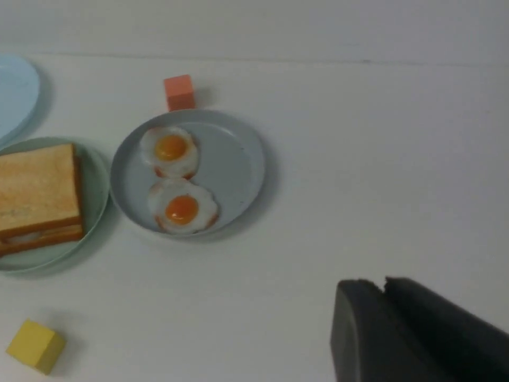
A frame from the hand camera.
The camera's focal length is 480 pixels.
Operator: Do you know how wide the egg at x=181, y=205 is? Give it in centimetres.
Robot: It's about 8.2 centimetres across.
Operator: Out of the egg at x=181, y=205 and the yellow block at x=37, y=344, which one is the farther away?
Robot: It would be the egg.
